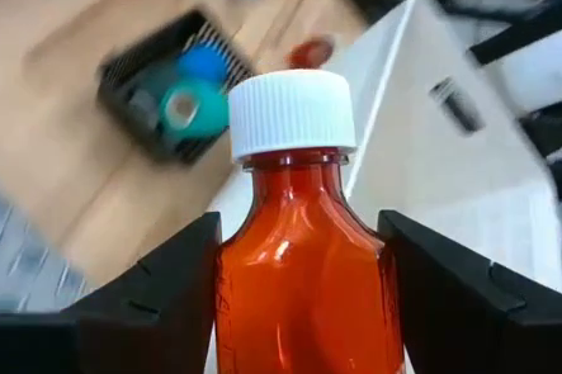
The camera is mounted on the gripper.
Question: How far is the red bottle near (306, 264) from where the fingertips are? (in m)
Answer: 0.028 m

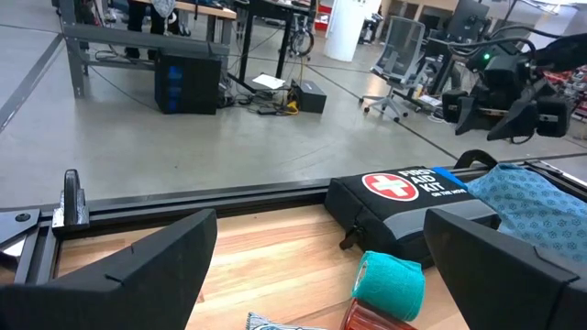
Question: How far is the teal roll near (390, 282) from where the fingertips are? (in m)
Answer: 0.177 m

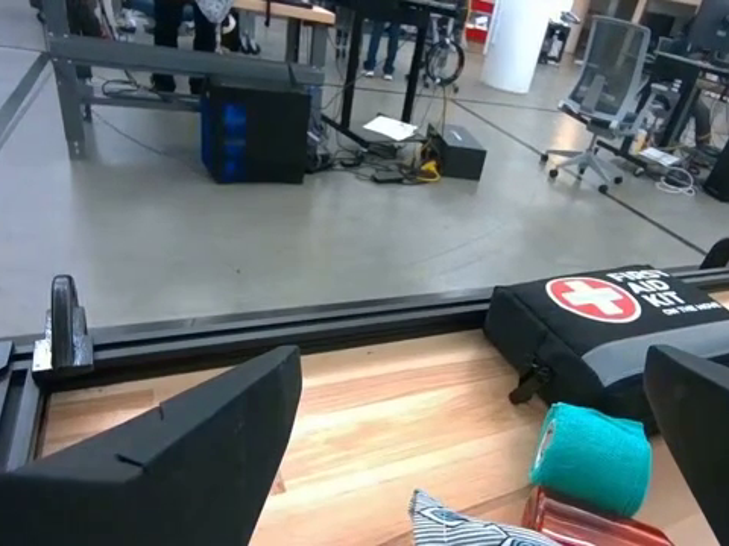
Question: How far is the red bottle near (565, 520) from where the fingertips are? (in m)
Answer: 0.167 m

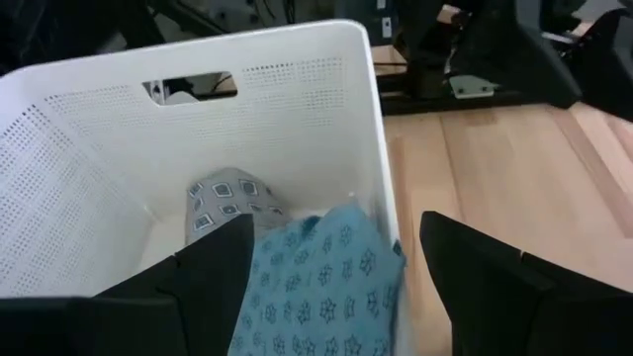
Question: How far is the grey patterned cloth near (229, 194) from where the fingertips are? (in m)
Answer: 0.230 m

